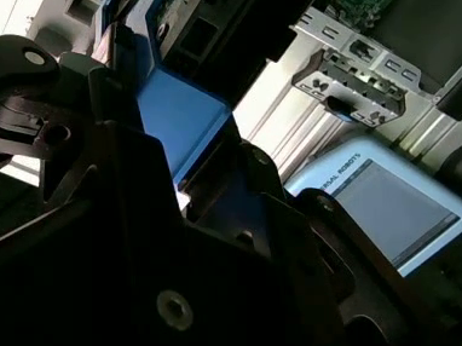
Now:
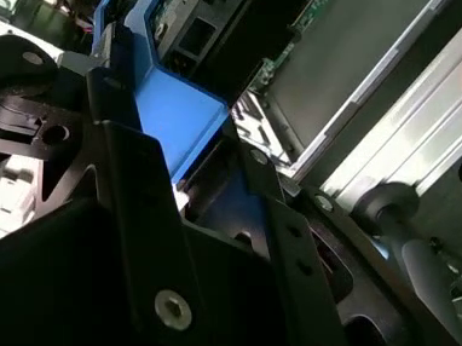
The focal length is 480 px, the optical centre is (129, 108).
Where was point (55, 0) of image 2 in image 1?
out of view
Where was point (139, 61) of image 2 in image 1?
moved
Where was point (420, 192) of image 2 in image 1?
out of view
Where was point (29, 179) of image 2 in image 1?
hidden
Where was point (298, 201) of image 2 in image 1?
on the gripper
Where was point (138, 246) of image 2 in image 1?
on the gripper
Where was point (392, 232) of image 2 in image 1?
out of view
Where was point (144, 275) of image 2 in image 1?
on the gripper
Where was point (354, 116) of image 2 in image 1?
out of view
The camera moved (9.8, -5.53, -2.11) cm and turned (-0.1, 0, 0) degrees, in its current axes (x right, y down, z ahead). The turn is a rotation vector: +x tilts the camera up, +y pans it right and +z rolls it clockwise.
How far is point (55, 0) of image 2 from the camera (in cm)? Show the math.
Match in image 1: out of view, so can't triangulate
Estimated depth ≈ 41.7 cm
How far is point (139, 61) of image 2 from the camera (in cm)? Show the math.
Match in image 1: it moved, so can't triangulate
Estimated depth ≈ 13.6 cm
